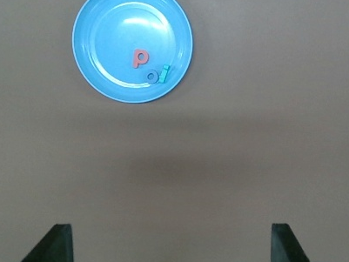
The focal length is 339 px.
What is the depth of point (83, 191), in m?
0.62
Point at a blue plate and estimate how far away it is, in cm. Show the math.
Position in the image: (109, 22)
Endpoints: (90, 84), (174, 0)
Size in pixels = sqrt((174 - 90)^2 + (84 - 0)^2) = 119 px
Physical size: about 19.8 cm
Depth = focal length * physical size / size in pixels = 339 * 19.8 / 119 = 56.4 cm
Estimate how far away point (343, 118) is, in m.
0.60
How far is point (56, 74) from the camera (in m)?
0.58
